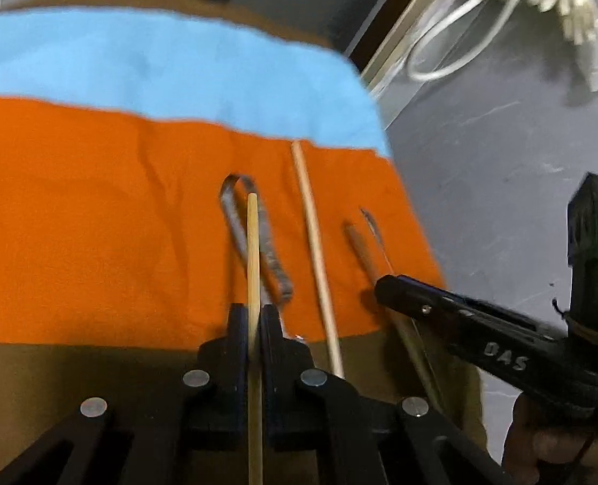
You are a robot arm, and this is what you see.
Q: Which is closer to where the photo was taken from, the orange cloth at (44, 206) or pixel (150, 14)? Tell me briefly.
A: The closer one is the orange cloth at (44, 206).
Q: Has pixel (503, 277) got more than 100 cm of space between it and the camera?
A: no
Q: What's the camera's distance to pixel (270, 137), in centimetres? Tell me briefly.
A: Somewhere near 23.9 cm.
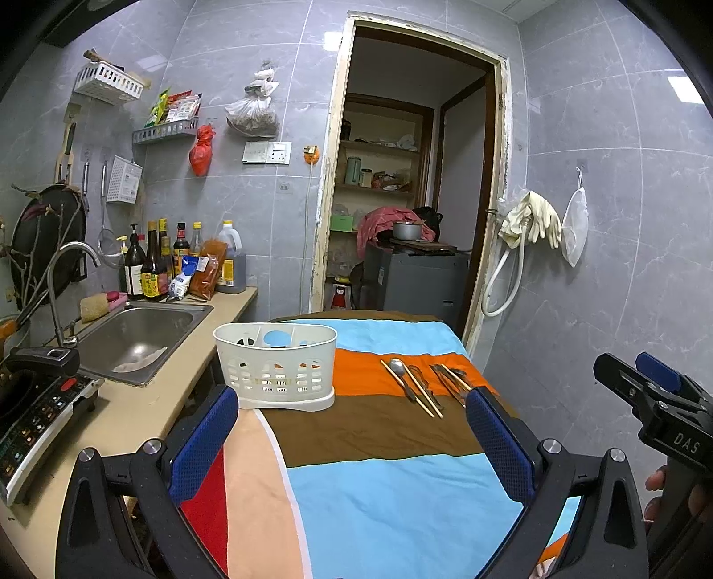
Q: Which is closer to where the photo was taken from, the steel sink at (134, 334) or the spoon at (398, 370)? Tell me briefly.
A: The closer one is the spoon.
Q: Has the white slotted utensil holder at (276, 363) got more than 23 cm of space between it and the camera?
A: yes
Q: What's the camera's distance to pixel (551, 503), in centimetres? Tell me briefly.
A: Somewhere near 4.1 cm.
